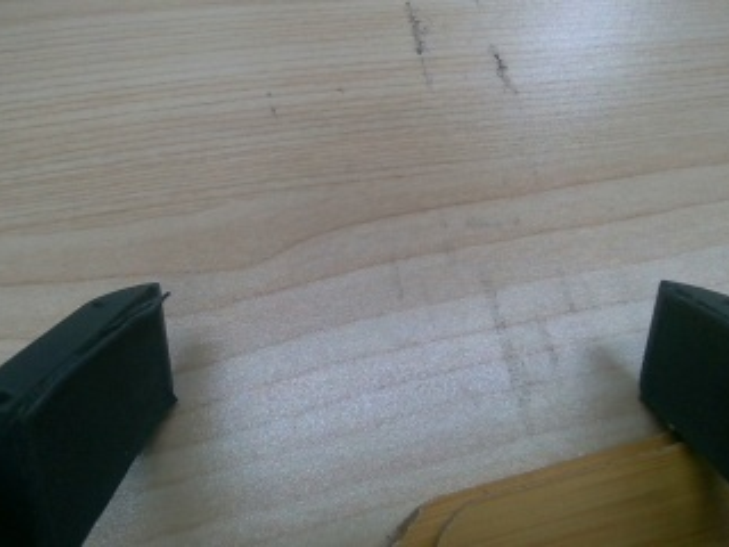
(1) Next, the distance between point 133,74 and the counter at 349,172. Give it in inches.
Solution: The distance is about 2.8 inches.
(2) Work out how far the counter at 349,172 is from the camera's viewpoint. Give it in inches.
Solution: Its depth is about 4.9 inches.
(3) Point 185,523 or point 87,425: which one is nearer the camera?
Solution: Pretty sure it's point 87,425.
(4) How far does the camera sit from point 504,258 in inches?
Solution: Around 4.5 inches.
(5) depth from camera for point 231,26
Give it in inches.
Solution: I'd say 5.8 inches.
(6) How far is point 94,55 away from point 231,26 in inches?
Solution: approx 1.6 inches
(7) Let me know whether point 477,290 is farther from the camera than 6 inches. (yes/no)
Solution: no
(8) Please determine how far apart point 504,258 and point 477,290 are. Give it in inches.
Solution: 0.4 inches or so.
